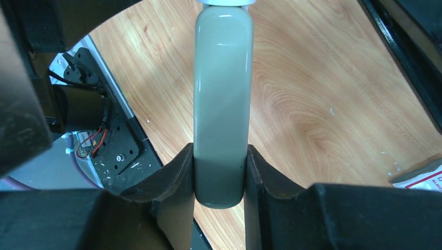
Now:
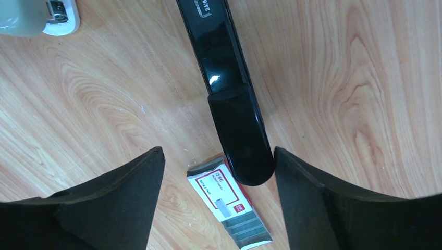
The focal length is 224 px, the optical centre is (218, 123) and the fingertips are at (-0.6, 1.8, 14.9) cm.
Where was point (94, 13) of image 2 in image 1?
[291, 39]
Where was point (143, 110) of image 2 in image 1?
[332, 112]
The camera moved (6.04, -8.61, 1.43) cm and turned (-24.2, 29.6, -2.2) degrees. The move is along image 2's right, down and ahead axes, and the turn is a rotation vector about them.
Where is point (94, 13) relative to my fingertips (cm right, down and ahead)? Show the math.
In image 1: (291, 39)
Lens distortion: small
With the camera's turn undone = (291, 39) rotated by (24.2, -29.6, 2.2) degrees = (180, -91)
Disparity in y = -91 − 13 = -104 px
Pixels from centre = -91 − 123 = -214 px
Depth = (focal length × move down − pixels from centre × move ahead) / disparity = (224 × (-8.61) − (-214) × 1.43) / (-104) = (-1928.64 − (-306.02)) / (-104) = -1622.62 / (-104) = 15.6 cm
Right of the camera ≈ -8.8 cm
Down from the camera ≈ -7.8 cm
Offset = (right, down, depth) − fingertips = (-8.8, -7.8, 15.6) − (-0.6, 1.8, 14.9) = (-8.2, -9.6, 0.7) cm
Between the fingers? no
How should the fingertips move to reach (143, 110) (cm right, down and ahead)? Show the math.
In image 1: (332, 112)
Lens distortion: small
With the camera's turn undone = (332, 112) rotated by (24.2, -29.6, 2.2) degrees = (213, 17)
Disparity in y = 17 − 110 = -93 px
Pixels from centre = 17 − 123 = -106 px
Depth = (focal length × move down − pixels from centre × move ahead) / disparity = (224 × (-8.61) − (-106) × 1.43) / (-93) = (-1928.64 − (-151.58)) / (-93) = -1777.06 / (-93) = 19.1 cm
Right of the camera = (x − centre x) × depth / focal length = (143 − 218) × 19.1 / 224 = -6.4 cm
Down from the camera = (y − centre y) × depth / focal length = (110 − 123) × 19.1 / 224 = -1.1 cm
Offset = (right, down, depth) − fingertips = (-6.4, -1.1, 19.1) − (-0.6, 1.8, 14.9) = (-5.8, -2.9, 4.2) cm
Between the fingers? no
